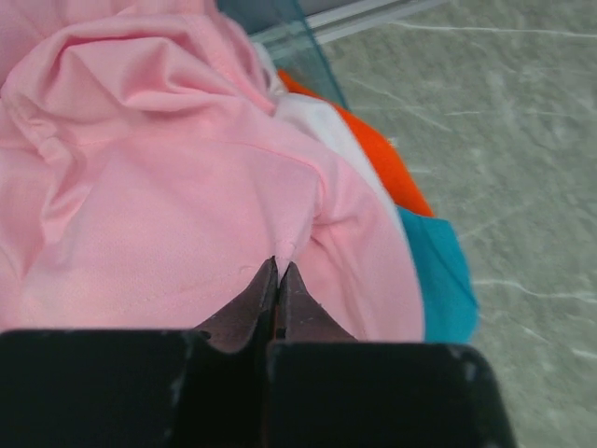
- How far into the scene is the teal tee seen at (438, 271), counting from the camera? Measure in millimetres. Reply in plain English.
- I'd say 177 mm.
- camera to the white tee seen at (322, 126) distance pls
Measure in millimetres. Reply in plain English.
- I'd estimate 186 mm.
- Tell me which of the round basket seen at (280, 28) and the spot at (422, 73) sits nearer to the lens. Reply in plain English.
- The round basket seen at (280, 28) is nearer the lens.
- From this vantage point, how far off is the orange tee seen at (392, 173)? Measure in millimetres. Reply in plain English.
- I'd say 196 mm.
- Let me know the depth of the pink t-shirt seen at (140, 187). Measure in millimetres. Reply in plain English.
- Depth: 179 mm.
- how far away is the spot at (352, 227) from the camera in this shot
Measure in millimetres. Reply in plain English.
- Depth: 166 mm.
